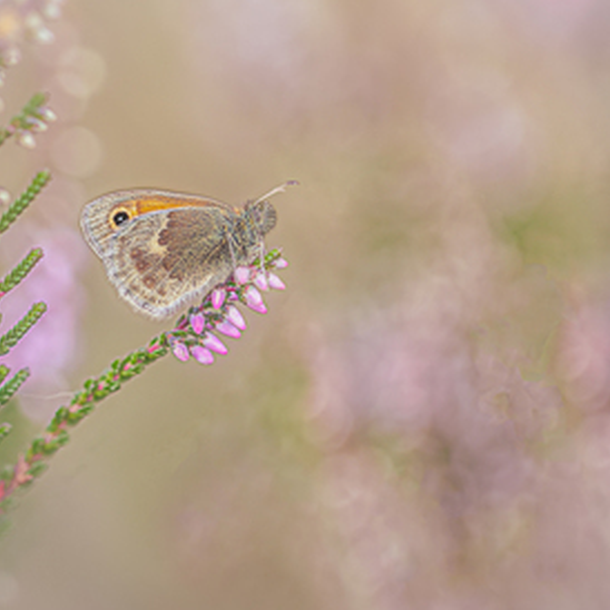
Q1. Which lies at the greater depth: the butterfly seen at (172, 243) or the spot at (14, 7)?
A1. the butterfly seen at (172, 243)

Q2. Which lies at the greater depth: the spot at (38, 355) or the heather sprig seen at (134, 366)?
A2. the spot at (38, 355)

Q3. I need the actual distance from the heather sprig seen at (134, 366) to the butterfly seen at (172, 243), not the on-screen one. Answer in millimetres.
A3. 22 mm

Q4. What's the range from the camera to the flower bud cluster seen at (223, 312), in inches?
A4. 2.6 in

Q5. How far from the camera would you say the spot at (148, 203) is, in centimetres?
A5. 7.8 cm

